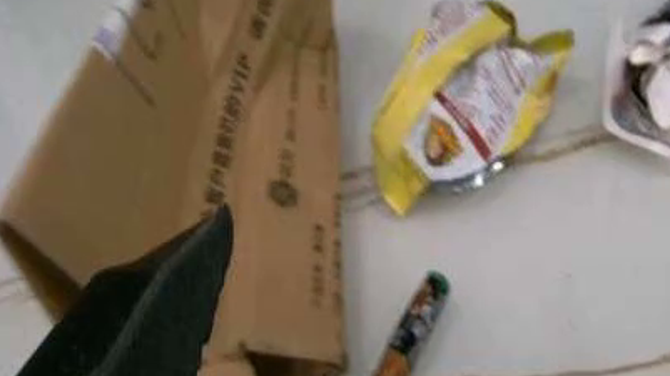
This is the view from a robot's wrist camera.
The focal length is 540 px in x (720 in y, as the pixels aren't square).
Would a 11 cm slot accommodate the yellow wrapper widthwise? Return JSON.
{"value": true}

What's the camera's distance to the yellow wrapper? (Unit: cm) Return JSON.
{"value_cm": 22.8}

